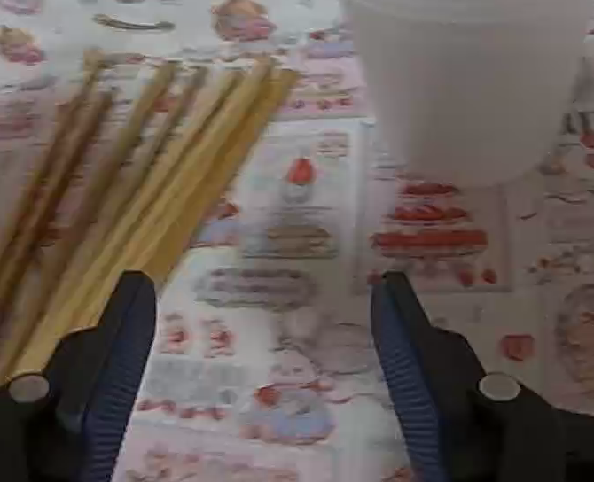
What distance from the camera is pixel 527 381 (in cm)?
15.5

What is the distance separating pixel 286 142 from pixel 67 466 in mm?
170

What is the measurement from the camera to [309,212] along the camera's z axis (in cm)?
20.1

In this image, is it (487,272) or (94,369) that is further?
(487,272)

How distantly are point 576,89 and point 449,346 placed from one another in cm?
15.6

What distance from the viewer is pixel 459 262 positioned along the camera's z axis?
17.8 cm

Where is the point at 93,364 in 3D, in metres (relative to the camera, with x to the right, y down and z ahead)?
(-0.034, 0.022, 0.086)

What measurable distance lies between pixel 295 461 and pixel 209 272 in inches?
3.01

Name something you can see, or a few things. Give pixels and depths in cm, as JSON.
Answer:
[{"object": "translucent plastic cup", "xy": [472, 43], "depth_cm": 12.0}]

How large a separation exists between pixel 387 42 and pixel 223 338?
0.111 metres

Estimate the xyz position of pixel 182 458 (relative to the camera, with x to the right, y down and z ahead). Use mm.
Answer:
(-36, 74, 168)

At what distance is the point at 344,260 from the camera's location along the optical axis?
19.0 cm

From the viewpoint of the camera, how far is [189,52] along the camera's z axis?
0.259 meters

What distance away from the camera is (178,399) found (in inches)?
7.02

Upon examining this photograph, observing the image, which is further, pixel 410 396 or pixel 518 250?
pixel 518 250

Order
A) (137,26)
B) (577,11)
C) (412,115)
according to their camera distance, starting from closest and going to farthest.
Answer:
(577,11) → (412,115) → (137,26)

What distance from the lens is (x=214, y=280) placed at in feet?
0.648

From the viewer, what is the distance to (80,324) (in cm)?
19.8
